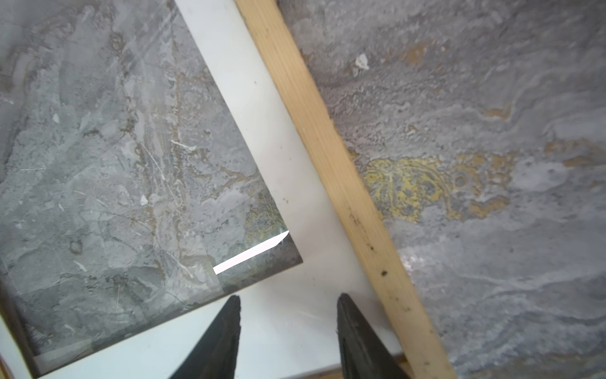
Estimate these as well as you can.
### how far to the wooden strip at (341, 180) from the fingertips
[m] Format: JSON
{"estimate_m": 0.058}

